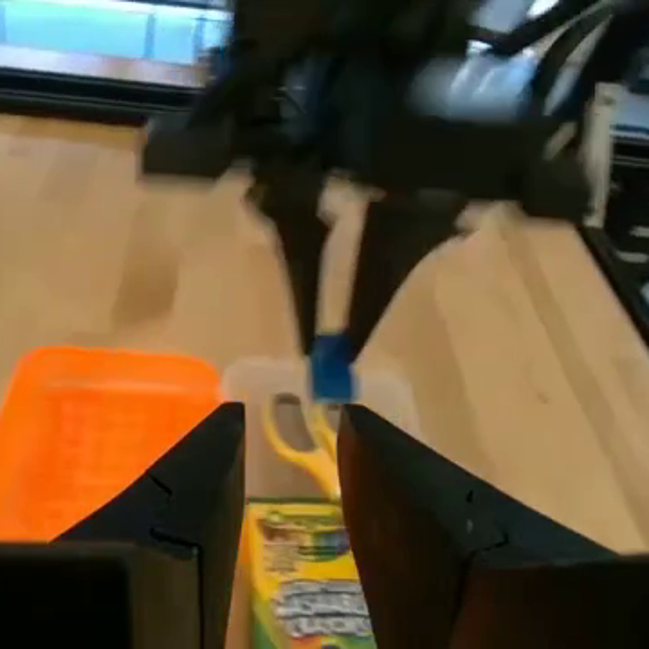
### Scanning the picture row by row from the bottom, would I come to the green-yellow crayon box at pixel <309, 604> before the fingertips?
Yes.

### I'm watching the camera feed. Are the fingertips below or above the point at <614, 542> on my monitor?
In the image, the fingertips are above the point at <614, 542>.

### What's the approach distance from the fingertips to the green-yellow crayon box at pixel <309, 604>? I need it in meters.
0.134 meters from the fingertips.

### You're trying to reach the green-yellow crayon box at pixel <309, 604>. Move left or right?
Hmm, right.

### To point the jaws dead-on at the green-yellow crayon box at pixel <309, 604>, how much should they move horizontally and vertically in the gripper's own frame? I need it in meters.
The gripper should go 0.025 meters right and 0.177 meters down.

